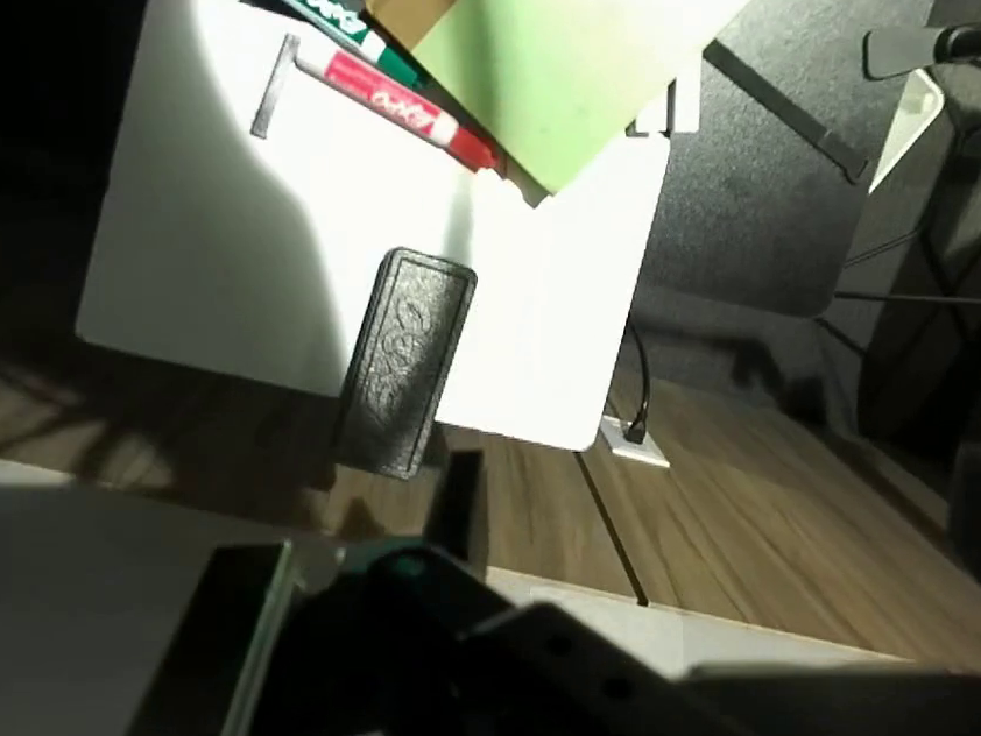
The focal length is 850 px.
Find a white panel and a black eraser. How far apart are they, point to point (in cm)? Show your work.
White panel: pixel (549, 355), depth ~ 50.9 cm
Black eraser: pixel (406, 367), depth ~ 47.9 cm
Difference across the image ~ 8.0 cm
Depth difference = 50.9 - 47.9 = 3.0 cm
Distance = sqrt(difference across the image**2 + depth difference**2) = sqrt(8.0**2 + 3.0**2) = 8.5 cm
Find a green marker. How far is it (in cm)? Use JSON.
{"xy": [327, 18], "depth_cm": 45.8}
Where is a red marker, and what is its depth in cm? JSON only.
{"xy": [392, 96], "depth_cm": 46.8}
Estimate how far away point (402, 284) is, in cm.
47.6
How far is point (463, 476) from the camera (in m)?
0.144
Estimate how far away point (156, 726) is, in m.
0.084
